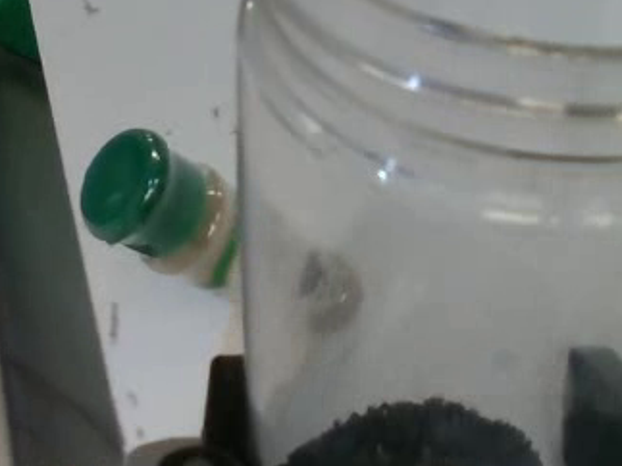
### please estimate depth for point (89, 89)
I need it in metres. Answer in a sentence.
The depth is 0.564 metres.

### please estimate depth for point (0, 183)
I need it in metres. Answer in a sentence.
The depth is 0.874 metres.

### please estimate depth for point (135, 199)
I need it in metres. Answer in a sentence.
The depth is 0.344 metres.

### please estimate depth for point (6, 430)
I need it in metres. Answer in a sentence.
The depth is 0.602 metres.

